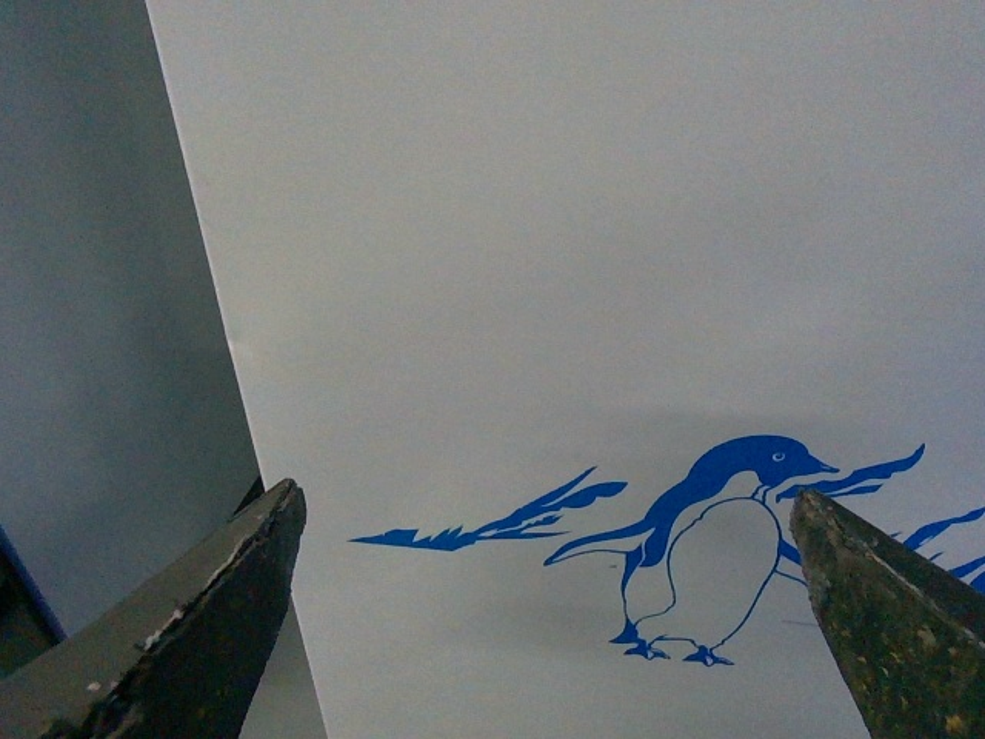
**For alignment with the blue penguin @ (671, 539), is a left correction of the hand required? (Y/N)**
N

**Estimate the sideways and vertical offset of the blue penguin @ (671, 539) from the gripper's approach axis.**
right 60 mm / down 101 mm

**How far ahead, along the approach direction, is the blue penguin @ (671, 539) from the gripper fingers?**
94 mm

